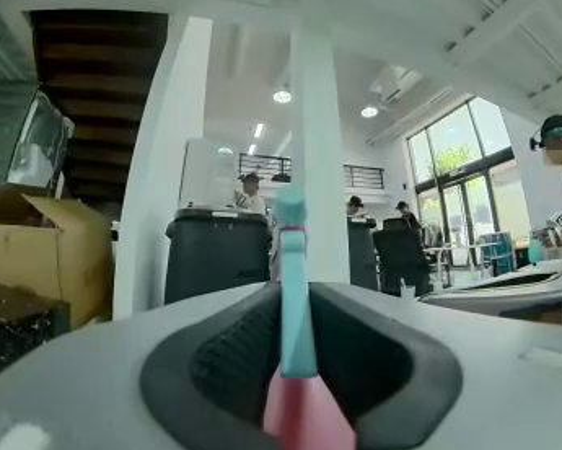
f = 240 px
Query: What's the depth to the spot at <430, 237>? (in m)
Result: 5.82 m.
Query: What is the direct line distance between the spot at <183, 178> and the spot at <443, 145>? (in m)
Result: 6.48 m.
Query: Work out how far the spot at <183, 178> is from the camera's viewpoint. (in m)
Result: 2.18 m.
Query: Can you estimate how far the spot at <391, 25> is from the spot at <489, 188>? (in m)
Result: 5.16 m.
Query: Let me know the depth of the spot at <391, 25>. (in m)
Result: 1.46 m.
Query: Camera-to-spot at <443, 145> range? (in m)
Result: 5.60 m.
